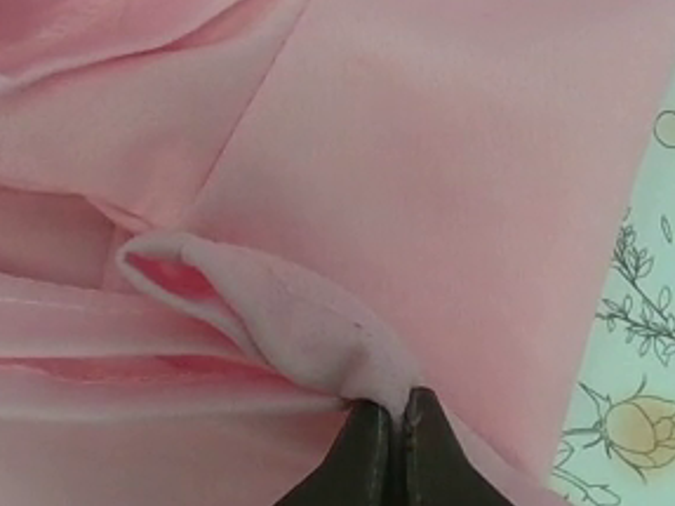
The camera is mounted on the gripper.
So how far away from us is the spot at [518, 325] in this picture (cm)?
19.0 cm
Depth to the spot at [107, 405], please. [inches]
6.6 in
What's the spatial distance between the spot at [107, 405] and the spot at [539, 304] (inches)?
3.5 in
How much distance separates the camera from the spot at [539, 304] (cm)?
19.1 cm
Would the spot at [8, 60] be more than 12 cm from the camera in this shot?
yes
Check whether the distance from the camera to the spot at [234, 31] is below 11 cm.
no
